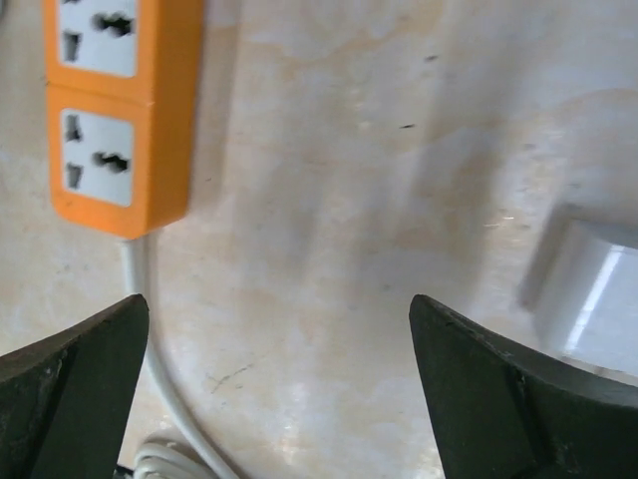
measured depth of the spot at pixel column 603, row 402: 2.5 inches
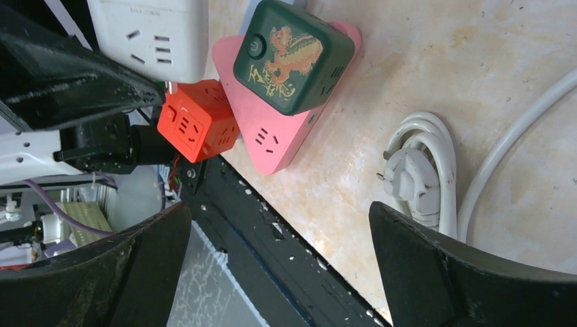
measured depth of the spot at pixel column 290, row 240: 12.1 inches
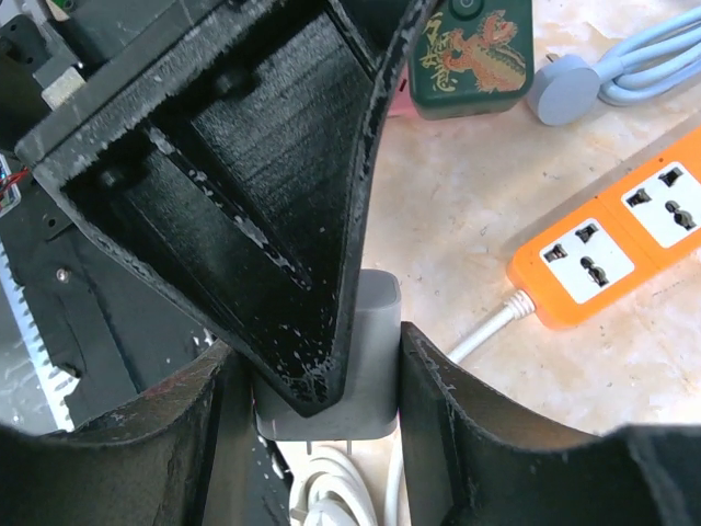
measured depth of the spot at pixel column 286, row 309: 4.0 inches
